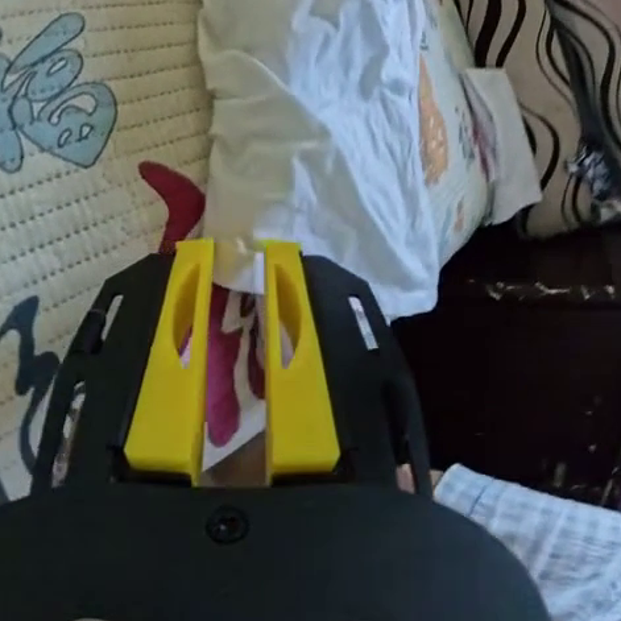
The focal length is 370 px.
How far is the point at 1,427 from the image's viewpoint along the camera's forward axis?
11.2cm

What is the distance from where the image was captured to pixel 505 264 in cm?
70.0

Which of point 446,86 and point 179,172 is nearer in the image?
point 179,172

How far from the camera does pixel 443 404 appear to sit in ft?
2.537

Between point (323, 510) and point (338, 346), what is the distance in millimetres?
40

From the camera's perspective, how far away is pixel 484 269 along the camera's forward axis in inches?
27.38

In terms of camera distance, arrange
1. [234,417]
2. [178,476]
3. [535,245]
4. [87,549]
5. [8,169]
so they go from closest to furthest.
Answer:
1. [87,549]
2. [178,476]
3. [8,169]
4. [234,417]
5. [535,245]

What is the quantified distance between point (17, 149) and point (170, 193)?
2.94 inches

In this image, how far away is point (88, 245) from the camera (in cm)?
13.6

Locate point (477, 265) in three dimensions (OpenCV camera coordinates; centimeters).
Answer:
(33.8, -7.7, 71.2)

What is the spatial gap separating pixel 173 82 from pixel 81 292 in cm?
11.4

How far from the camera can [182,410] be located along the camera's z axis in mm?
71

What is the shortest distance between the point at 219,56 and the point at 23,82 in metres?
0.098

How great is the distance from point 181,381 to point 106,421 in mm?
18

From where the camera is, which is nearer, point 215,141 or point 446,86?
point 215,141

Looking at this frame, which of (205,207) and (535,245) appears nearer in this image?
(205,207)

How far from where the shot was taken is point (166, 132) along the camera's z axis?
0.156 m

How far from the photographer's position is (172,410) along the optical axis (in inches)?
2.79

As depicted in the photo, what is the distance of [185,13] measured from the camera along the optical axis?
0.147 metres

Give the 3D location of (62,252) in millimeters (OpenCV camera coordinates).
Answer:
(-101, -20, 127)

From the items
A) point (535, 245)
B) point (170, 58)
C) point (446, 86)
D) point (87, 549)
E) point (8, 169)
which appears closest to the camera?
point (87, 549)

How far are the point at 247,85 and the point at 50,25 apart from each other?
10.0cm

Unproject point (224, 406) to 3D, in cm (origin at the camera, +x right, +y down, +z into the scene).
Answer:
(-4.6, 5.5, 20.4)
